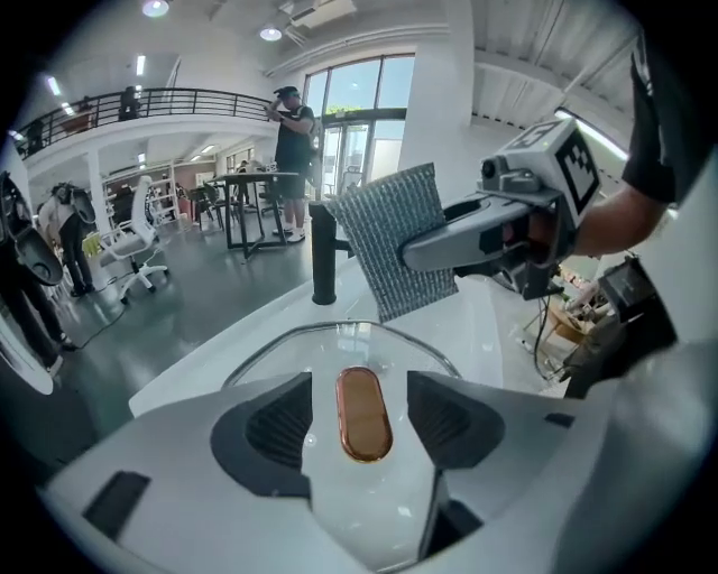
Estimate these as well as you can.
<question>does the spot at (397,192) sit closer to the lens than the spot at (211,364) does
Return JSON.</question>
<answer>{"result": true}</answer>
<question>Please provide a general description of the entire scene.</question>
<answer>The photo shows a wide-angle view from a gripper in a bright, open workspace with white walls, a railed upper level and tall windows. In the foreground, the gripper's jaws are near a clear, rounded object with a copper-rimmed oval piece, above a white surface with a black upright fixture. Another gripper holds a grey textured pad, and several people are visible around the room.</answer>
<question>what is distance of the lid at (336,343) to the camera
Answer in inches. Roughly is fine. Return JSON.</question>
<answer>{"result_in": 10}</answer>
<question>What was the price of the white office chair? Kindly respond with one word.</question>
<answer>Unknown</answer>
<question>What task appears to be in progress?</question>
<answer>It appears that a clear glass object is being cleaned with a grey textured pad.</answer>
